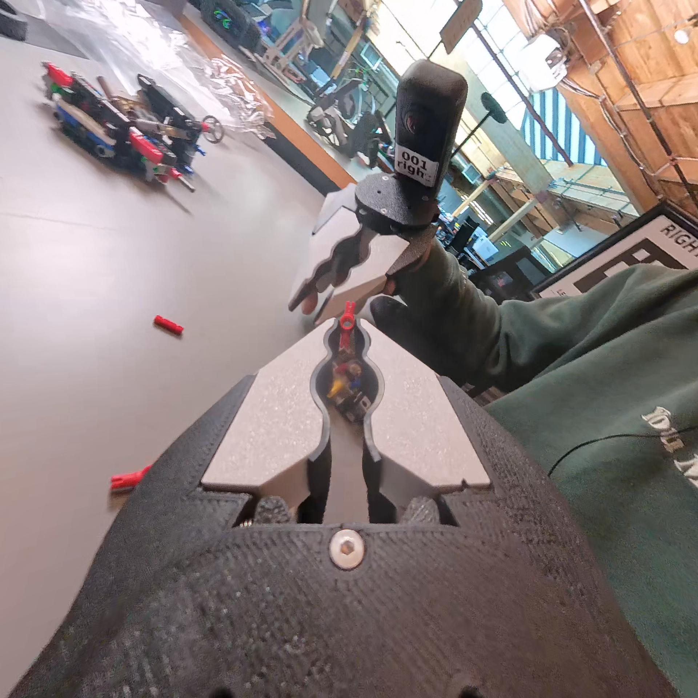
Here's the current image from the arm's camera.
Query: the depth at pixel column 416, row 140 in inches? No need to be exact. Leave out the unit.
Result: 9
Query: From this vantage point, how far off is pixel column 404, row 77 in inches? No need to be exact. Leave out the unit.
Result: 7
Query: Of pixel column 500, row 37 and pixel column 432, row 389, which lies nearer to the camera?
Result: pixel column 432, row 389
